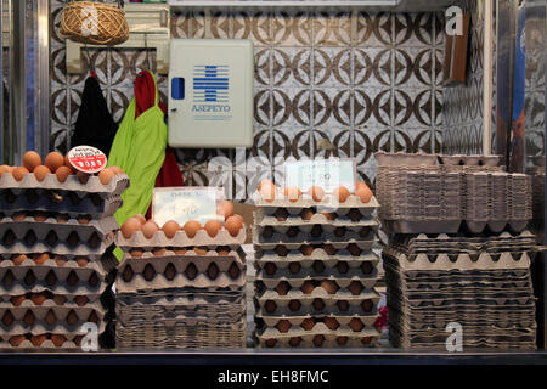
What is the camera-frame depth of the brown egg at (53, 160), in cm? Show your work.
Edge pixels: (61, 153), (47, 167)
Physical size parallel to the image plane ≈ 6.0 cm
Size in the image = √((61 - 47)² + (167 - 153)²) = 20 px
Focal length ≈ 570 px
Distance from the camera = focal length × physical size / size in the image = 570 × 6.0 / 20 = 171.0 cm
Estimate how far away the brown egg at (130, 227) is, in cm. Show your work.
Edge pixels: (122, 234), (140, 220)
Physical size parallel to the image plane ≈ 7.0 cm
Size in the image = √((140 - 122)² + (234 - 220)²) = 23 px
Distance from the camera = focal length × physical size / size in the image = 570 × 7.0 / 23 = 173.5 cm
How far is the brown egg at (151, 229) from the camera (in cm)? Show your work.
Edge pixels: (155, 222), (144, 236)
Physical size parallel to the image plane ≈ 5.4 cm
Size in the image = √((155 - 144)² + (236 - 222)²) = 18 px
Distance from the camera = focal length × physical size / size in the image = 570 × 5.4 / 18 = 171.0 cm
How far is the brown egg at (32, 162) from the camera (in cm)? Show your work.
Edge pixels: (26, 151), (38, 166)
Physical size parallel to the image plane ≈ 5.8 cm
Size in the image = √((38 - 26)² + (166 - 151)²) = 19 px
Distance from the camera = focal length × physical size / size in the image = 570 × 5.8 / 19 = 174.0 cm
